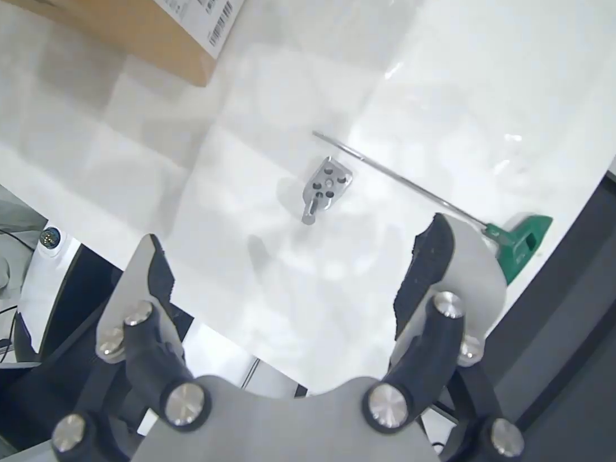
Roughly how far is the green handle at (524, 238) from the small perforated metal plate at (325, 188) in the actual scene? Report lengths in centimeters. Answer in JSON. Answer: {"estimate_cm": 15.1}
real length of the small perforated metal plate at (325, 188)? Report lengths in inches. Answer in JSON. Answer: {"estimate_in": 2.0}
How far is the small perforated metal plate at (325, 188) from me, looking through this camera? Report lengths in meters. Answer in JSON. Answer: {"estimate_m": 0.207}
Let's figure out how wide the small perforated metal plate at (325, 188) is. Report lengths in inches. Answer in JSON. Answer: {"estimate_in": 1.0}
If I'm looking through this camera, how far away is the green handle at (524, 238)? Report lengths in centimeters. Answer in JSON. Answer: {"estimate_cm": 18.3}
